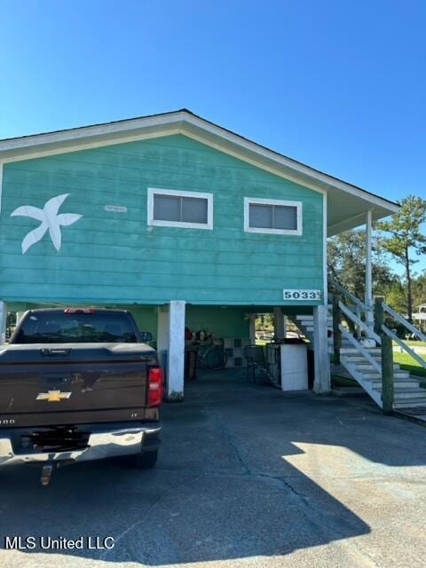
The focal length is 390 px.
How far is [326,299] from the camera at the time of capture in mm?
9945

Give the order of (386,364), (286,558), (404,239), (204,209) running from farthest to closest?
1. (404,239)
2. (204,209)
3. (386,364)
4. (286,558)

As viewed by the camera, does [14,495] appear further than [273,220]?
No

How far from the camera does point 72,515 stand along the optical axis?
3.52 metres

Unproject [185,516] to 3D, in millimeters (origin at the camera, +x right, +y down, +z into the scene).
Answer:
(-250, 2074, 3510)

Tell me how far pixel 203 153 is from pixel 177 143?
2.14 feet

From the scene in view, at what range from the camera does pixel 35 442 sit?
137 inches

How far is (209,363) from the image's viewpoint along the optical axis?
15.4 meters

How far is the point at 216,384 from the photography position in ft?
37.8

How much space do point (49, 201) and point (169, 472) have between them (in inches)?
249

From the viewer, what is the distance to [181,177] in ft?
30.5

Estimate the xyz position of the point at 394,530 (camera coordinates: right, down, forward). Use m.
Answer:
(1.52, 2.07, 3.30)

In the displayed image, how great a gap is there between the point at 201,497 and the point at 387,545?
1.71 meters

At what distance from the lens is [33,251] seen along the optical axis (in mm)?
8305

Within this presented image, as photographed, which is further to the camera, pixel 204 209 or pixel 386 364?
pixel 204 209

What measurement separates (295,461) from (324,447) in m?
0.81

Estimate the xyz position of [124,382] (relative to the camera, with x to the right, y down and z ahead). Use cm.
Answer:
(-84, 93, 374)

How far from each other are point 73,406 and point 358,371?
268 inches

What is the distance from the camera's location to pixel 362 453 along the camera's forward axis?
5.31 meters

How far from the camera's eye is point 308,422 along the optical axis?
7039mm

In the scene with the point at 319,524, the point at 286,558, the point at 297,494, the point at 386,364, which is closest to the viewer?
the point at 286,558

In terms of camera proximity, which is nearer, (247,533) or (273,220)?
(247,533)

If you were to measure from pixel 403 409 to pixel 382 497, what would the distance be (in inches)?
166
